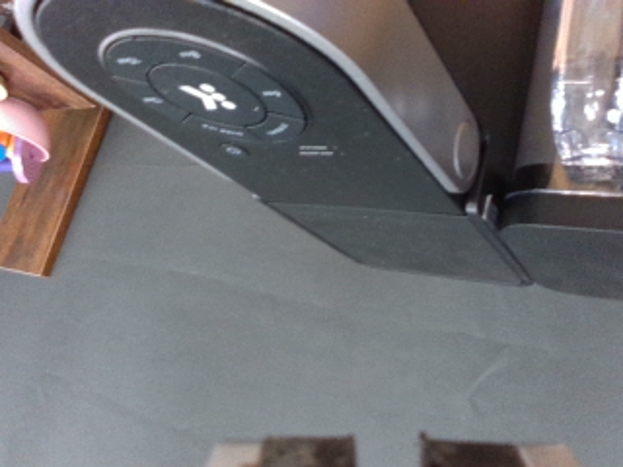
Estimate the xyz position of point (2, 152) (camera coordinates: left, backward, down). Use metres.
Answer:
(0.377, -0.710, -0.094)

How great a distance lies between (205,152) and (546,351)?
0.29 m

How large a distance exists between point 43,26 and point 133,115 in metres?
0.06

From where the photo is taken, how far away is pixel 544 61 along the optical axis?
0.28 m

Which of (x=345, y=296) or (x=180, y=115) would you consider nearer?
(x=180, y=115)

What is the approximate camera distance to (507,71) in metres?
0.26

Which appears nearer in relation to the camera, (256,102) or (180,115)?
(256,102)

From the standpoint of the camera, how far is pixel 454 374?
0.45m

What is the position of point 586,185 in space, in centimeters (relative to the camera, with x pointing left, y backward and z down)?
(-10.6, -24.1, -1.9)

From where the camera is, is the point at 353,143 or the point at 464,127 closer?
the point at 353,143

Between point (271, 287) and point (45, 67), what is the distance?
35.6cm

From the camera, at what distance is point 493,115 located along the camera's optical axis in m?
0.25

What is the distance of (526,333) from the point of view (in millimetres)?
434

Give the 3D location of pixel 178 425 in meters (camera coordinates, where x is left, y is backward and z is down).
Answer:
(0.133, -0.554, 0.179)

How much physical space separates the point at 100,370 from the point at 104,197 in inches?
8.62

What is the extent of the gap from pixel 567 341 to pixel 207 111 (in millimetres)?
324

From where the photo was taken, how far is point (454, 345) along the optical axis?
0.46m

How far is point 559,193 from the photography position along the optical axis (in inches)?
9.66

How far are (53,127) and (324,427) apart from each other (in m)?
0.59

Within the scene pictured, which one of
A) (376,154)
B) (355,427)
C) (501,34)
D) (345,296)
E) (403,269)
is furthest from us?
(345,296)

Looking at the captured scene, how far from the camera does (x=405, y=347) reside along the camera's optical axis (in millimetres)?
479

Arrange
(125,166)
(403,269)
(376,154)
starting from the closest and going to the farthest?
(376,154), (403,269), (125,166)

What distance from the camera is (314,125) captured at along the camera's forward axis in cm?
19.9
